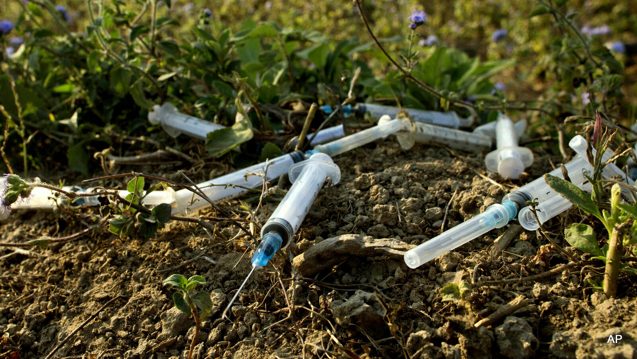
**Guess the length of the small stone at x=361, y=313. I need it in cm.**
2.4

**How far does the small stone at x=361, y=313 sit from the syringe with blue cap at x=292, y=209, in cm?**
6.1

